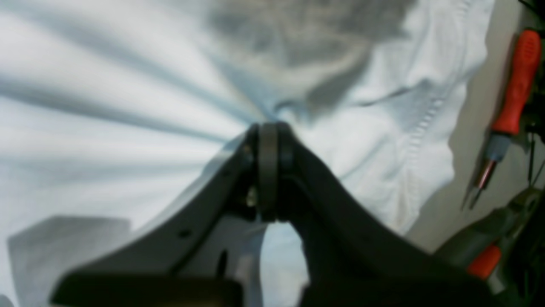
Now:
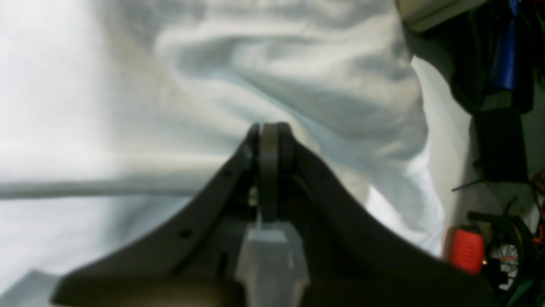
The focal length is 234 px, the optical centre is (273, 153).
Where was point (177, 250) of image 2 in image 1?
on the gripper
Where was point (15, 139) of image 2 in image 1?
out of view
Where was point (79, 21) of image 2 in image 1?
out of view
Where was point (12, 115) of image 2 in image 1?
out of view
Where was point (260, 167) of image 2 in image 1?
on the gripper
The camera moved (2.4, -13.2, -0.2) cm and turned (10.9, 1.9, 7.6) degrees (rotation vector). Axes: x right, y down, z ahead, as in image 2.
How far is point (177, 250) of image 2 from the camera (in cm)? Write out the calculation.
In image 1: it moves with the camera, so can't triangulate
Depth ~ 5.2 cm
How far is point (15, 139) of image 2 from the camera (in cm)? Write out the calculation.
In image 1: out of view, so can't triangulate
Depth ~ 8.3 cm
